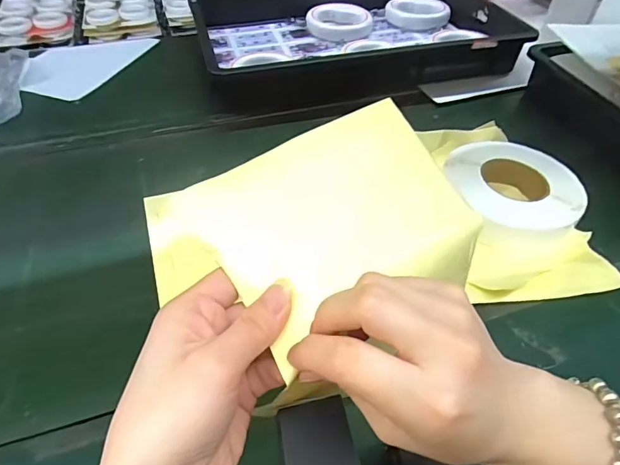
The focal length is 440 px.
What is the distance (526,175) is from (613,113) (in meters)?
0.160

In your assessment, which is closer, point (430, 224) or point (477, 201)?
point (430, 224)

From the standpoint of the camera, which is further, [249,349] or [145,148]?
[145,148]

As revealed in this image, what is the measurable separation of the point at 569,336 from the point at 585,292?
58 mm

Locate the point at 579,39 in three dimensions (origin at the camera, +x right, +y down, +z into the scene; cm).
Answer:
(41.6, -29.9, 68.1)

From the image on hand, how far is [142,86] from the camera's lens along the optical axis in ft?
2.443

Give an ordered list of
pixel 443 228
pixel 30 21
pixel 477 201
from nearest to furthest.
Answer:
pixel 443 228
pixel 477 201
pixel 30 21

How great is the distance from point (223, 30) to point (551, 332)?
0.806 metres

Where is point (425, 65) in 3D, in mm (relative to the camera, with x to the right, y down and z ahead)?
(189, -273, 718)

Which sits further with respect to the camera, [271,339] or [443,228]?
[443,228]

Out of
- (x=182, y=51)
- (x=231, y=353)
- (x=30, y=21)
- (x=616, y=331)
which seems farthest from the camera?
(x=30, y=21)

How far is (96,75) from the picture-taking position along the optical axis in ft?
2.528

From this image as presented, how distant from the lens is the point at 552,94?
70.0cm

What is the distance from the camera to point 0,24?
1.911 m

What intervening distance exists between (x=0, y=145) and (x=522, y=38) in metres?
0.831

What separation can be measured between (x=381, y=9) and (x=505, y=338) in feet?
2.548

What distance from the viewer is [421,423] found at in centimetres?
16.3

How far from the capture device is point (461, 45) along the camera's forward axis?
711 mm

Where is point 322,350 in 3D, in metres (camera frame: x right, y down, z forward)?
(0.005, 0.047, 0.175)

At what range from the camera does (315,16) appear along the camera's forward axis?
0.888 metres

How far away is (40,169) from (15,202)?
0.202 feet

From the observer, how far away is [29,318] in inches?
17.06

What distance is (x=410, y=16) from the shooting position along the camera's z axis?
907 millimetres
